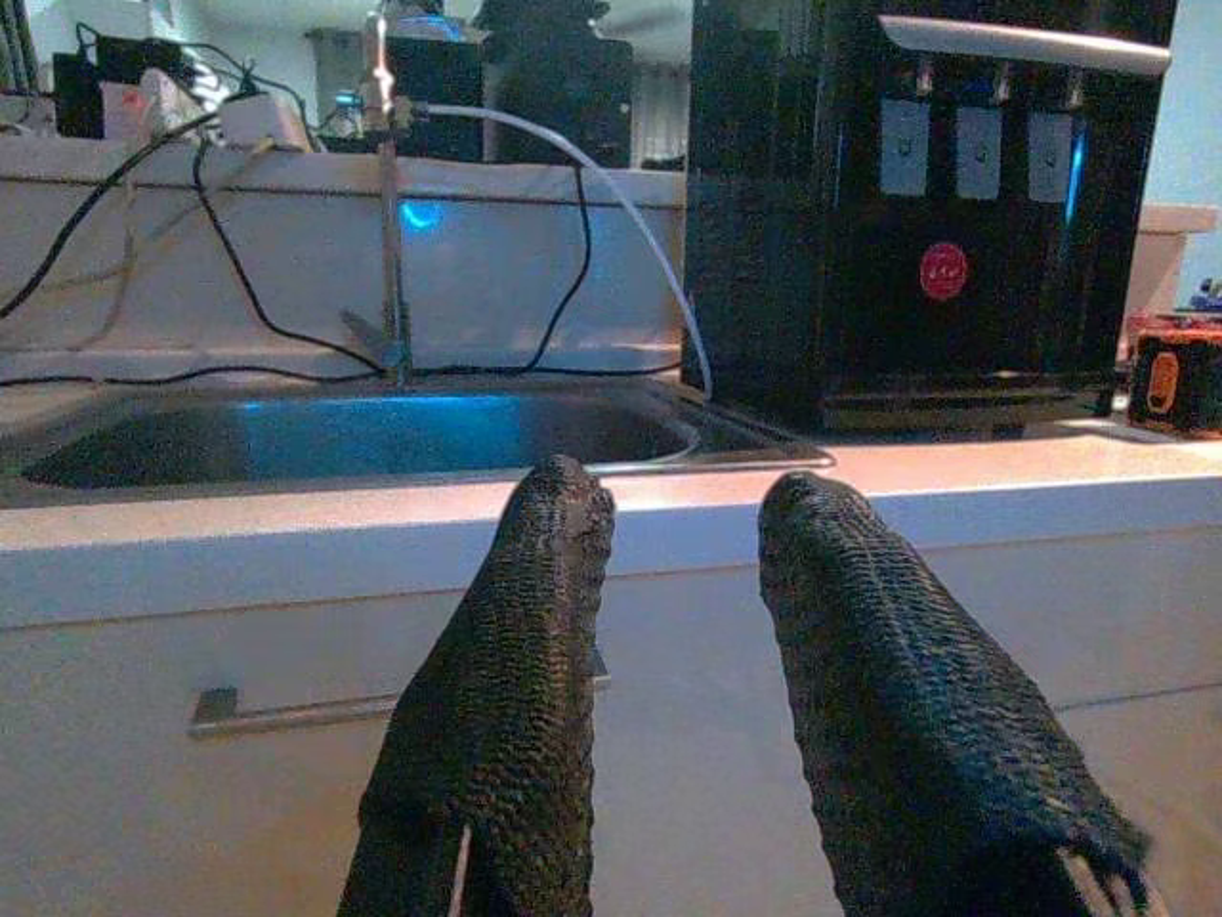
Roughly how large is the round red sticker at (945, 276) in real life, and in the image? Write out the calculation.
Actual span: about 4.4 cm
Opposite edges: (945, 243), (945, 300)
Span in the image = 300 - 243 = 57 px
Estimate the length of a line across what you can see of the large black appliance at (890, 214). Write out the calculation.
Actual span: about 36.8 cm
Opposite edges: (690, 214), (1138, 214)
Span in the image = 1138 - 690 = 448 px
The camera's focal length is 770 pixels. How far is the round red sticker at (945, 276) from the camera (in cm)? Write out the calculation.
Depth = focal length * actual span / span in the image = 770 * 4.4 / 57 = 59.4 cm
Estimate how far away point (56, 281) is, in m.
0.69
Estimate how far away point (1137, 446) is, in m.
0.56
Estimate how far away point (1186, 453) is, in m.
0.54
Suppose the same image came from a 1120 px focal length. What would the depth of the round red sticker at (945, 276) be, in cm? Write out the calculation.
Depth = focal length * actual span / span in the image = 1120 * 4.4 / 57 = 86.5 cm
